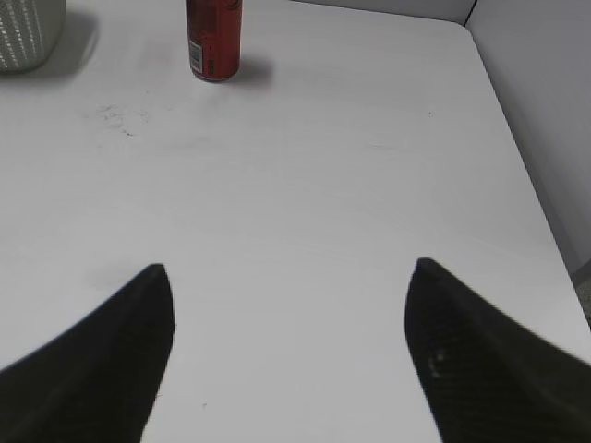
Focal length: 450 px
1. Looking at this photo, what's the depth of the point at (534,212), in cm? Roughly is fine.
45 centimetres
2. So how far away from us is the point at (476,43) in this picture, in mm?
631 millimetres
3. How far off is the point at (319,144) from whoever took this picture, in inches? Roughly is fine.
18 inches
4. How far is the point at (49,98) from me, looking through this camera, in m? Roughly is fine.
0.45 metres
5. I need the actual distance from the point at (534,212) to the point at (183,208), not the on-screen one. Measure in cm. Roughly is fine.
33 centimetres
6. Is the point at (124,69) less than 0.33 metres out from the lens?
No
